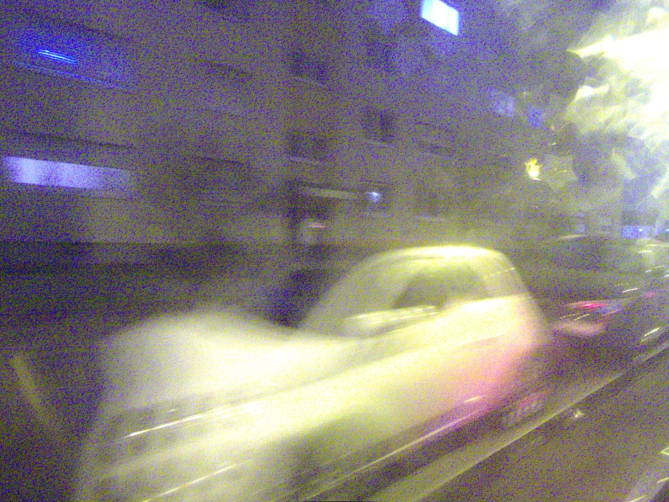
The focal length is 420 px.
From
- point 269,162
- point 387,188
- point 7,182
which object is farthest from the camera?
point 387,188

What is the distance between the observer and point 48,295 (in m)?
6.70

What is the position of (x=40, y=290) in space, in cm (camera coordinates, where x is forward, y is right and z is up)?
(692, -482, -62)

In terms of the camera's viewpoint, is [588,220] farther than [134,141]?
Yes

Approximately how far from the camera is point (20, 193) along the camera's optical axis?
9975mm

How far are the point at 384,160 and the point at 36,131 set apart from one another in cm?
1130

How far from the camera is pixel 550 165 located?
79.2ft

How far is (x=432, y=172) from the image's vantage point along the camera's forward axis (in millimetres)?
18292

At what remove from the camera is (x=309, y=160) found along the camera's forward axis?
15056 mm

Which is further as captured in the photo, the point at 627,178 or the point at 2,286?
the point at 627,178

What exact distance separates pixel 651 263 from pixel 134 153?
11710 millimetres

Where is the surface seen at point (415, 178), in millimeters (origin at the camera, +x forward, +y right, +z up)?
(17714, 3497, 3014)

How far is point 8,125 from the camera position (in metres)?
9.74

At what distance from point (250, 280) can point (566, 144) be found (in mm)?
28363

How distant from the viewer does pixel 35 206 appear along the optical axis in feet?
33.3

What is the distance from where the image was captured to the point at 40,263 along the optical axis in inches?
392

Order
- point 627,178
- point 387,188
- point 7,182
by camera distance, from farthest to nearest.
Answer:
point 627,178, point 387,188, point 7,182

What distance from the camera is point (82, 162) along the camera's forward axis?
11.0 metres

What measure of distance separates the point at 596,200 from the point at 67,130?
3019 centimetres

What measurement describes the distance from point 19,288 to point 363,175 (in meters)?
11.6

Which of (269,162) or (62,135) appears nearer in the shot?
(62,135)

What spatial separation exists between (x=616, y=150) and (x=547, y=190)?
35.1 ft

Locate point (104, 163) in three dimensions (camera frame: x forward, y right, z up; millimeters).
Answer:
(11055, -6068, 2228)
